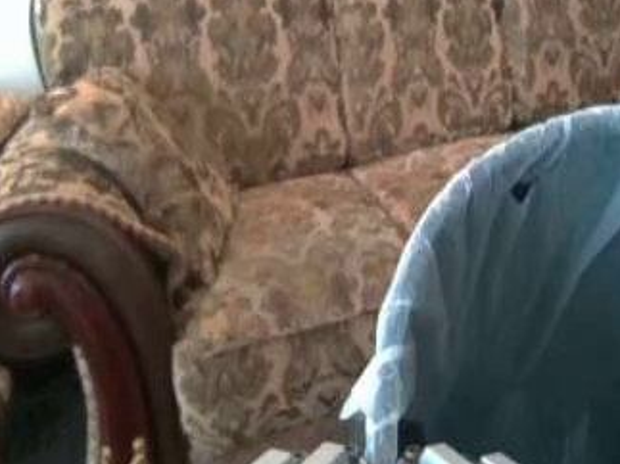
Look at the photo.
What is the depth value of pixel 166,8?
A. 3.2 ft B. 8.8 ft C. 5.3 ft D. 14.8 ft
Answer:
C
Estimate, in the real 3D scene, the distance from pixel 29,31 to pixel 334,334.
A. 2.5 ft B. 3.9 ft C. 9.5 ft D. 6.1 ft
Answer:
B
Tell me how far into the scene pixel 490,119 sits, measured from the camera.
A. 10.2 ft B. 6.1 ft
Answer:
B
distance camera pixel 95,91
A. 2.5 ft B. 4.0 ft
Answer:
B
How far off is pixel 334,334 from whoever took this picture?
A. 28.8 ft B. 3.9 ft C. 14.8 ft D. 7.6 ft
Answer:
B
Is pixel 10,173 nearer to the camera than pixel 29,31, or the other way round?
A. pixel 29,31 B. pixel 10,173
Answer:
B
